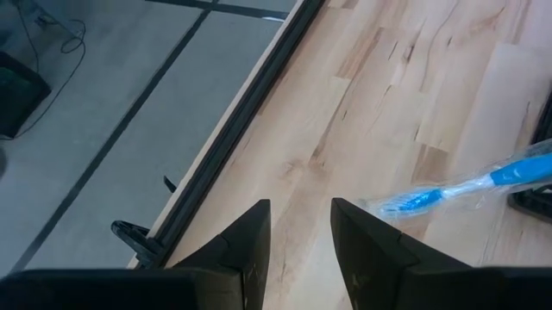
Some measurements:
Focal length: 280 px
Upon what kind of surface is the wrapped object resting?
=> It is resting on a light-coloured wooden tabletop.
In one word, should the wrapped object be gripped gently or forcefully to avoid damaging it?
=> Gently
I'm trying to tell which is farther from the camera, the blue toothbrush at pixel (467, 186) or pixel (258, 27).
=> pixel (258, 27)
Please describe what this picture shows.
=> The picture shows two dark gripper fingers above a pale wooden table, with a slender blue and white object in clear plastic to the right and a grey floor beyond the table's edge.
